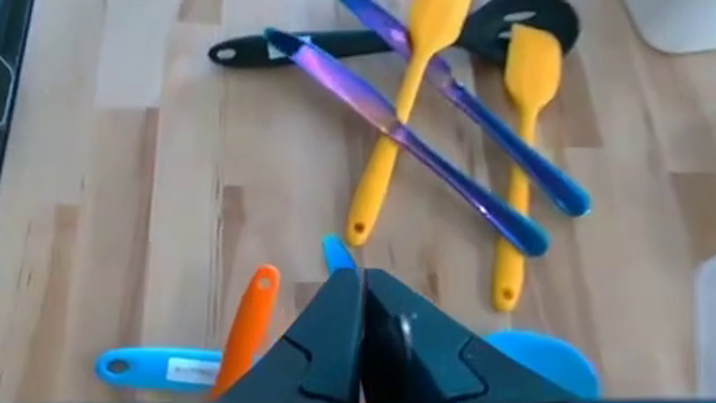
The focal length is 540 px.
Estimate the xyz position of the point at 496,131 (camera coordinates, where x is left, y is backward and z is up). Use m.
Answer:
(-0.090, -0.363, 0.046)

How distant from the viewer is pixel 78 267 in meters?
0.31

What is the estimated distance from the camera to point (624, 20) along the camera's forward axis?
1.442ft

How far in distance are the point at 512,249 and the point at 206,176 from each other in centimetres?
19.8

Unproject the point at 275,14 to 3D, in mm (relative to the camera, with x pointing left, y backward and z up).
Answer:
(61, -393, 138)

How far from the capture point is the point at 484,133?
381 millimetres

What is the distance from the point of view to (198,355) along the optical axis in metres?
0.29

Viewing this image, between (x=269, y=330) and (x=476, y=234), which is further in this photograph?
(x=476, y=234)

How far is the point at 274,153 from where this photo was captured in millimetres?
352

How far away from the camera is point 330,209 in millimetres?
344

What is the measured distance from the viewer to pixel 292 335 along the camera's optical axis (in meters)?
0.07

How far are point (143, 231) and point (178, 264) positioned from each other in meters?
0.03

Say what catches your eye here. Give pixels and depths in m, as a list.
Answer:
- orange spatula [247, 324]: 0.285 m

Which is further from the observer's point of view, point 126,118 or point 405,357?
point 126,118

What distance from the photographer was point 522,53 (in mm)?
392

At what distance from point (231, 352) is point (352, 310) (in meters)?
0.22

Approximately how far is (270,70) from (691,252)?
1.012 feet
